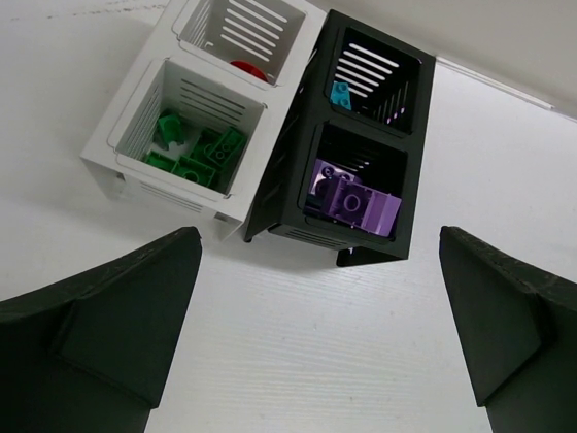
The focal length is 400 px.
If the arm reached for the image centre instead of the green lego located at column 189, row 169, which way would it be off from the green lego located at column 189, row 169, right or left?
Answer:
right
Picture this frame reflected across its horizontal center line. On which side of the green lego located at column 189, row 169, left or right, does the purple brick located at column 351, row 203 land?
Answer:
right
